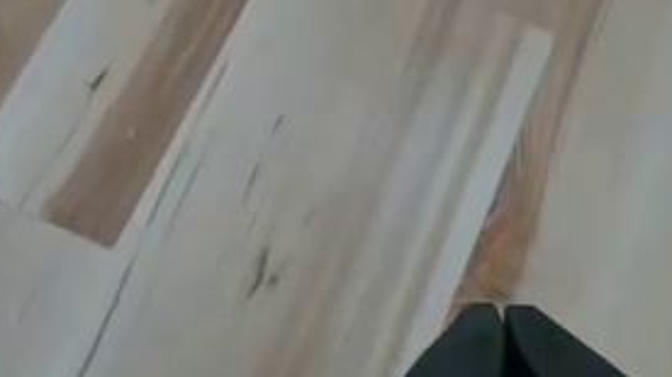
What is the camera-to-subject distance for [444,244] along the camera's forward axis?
22.1 centimetres

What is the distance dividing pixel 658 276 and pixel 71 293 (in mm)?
162

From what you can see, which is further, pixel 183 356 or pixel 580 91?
pixel 580 91

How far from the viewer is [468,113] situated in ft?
0.759

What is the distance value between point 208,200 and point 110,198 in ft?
0.083

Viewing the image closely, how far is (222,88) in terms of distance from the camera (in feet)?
0.751

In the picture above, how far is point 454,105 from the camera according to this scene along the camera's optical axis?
0.761 ft

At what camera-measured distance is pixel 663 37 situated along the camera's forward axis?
0.795 ft

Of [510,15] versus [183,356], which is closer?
[183,356]

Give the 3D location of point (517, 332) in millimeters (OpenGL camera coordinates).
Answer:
(21, -17, -90)

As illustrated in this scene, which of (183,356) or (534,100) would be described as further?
(534,100)

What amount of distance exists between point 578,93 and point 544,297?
64mm

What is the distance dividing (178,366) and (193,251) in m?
0.030

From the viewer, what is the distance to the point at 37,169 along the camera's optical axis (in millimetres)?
220

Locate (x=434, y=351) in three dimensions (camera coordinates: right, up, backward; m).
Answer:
(0.011, -0.018, -0.086)

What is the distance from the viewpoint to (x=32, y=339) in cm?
20.8

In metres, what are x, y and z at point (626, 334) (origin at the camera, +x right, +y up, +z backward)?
(0.083, -0.042, -0.216)

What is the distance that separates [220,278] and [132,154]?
4.2cm

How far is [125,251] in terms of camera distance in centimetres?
21.5

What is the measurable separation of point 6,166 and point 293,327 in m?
0.087

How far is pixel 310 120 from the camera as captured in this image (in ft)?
0.748
